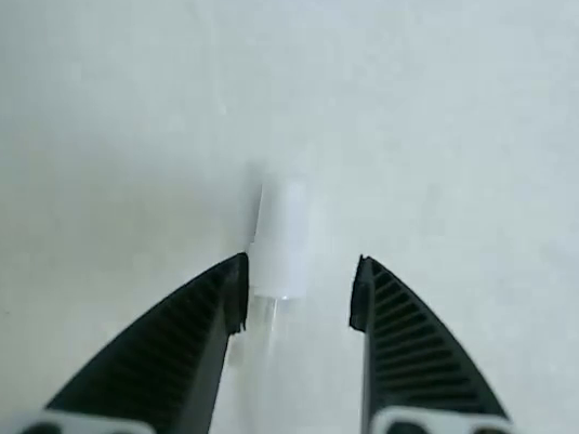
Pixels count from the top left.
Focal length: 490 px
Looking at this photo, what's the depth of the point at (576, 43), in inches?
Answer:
8.5 inches
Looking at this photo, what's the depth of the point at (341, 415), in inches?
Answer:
8.2 inches
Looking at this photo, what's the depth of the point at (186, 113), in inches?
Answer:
8.3 inches
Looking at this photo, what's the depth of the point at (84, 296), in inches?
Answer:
8.2 inches
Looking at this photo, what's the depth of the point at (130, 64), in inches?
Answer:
8.3 inches
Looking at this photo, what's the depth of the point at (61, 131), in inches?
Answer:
8.3 inches
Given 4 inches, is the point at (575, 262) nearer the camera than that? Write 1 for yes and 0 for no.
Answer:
0
